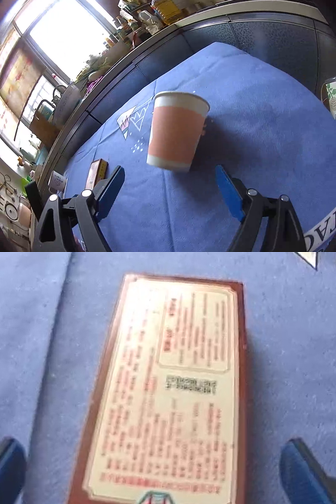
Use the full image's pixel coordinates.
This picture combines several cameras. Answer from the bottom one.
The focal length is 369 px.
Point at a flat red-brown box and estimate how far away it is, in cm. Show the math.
Pixel: (168, 413)
Opposite edges: (90, 406), (245, 417)
Span in the image = √((245 - 90)² + (417 - 406)²) = 155 px
True span ≈ 5.7 cm
Depth = focal length × true span / span in the image = 369 × 5.7 / 155 = 13.6 cm
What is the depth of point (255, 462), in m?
0.14
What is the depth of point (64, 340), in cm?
18.4
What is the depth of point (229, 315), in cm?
15.9
